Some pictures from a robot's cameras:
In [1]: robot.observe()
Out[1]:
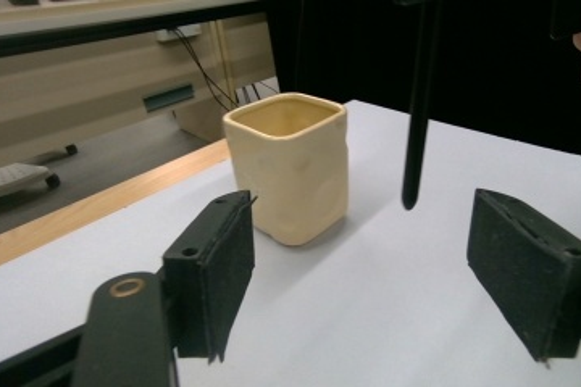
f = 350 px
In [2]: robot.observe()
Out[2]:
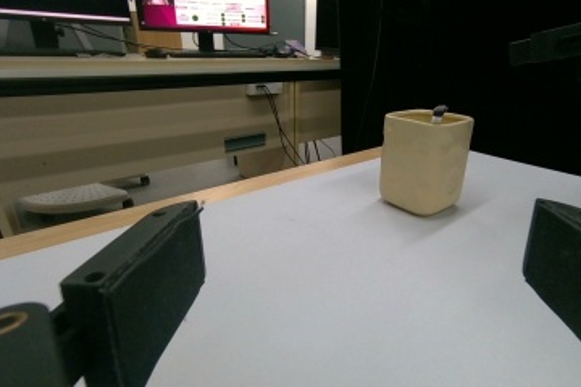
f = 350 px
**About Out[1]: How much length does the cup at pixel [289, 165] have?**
I make the cup at pixel [289, 165] about 134mm.

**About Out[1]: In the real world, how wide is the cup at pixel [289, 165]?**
Around 96mm, I'd say.

